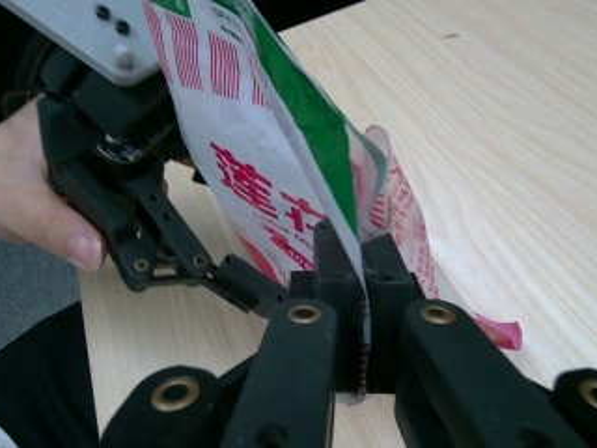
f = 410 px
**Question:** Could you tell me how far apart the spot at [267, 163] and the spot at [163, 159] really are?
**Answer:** 104 millimetres

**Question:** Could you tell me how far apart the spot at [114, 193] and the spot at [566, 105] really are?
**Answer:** 337 millimetres

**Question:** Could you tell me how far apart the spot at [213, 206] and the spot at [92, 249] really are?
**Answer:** 144 millimetres

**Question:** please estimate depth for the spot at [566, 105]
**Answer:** 317 millimetres

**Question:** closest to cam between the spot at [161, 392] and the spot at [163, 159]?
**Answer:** The spot at [161, 392]

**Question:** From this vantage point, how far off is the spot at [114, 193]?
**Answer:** 173 millimetres

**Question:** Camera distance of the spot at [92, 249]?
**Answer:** 172 millimetres

